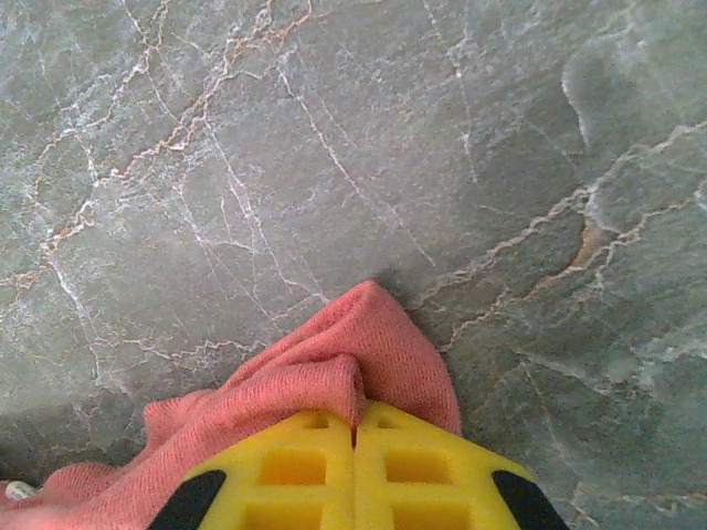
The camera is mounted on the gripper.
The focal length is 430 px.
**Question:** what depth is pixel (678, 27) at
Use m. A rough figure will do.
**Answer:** Approximately 0.06 metres

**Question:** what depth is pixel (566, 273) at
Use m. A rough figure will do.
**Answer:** Approximately 0.08 metres

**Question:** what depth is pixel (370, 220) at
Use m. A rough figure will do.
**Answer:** Approximately 0.09 metres

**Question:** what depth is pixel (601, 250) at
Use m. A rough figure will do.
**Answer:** Approximately 0.07 metres

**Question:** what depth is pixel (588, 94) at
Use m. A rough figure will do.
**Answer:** Approximately 0.07 metres

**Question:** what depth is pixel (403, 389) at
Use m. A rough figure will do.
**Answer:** Approximately 0.08 metres

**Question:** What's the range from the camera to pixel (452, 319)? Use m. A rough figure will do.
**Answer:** Approximately 0.09 metres

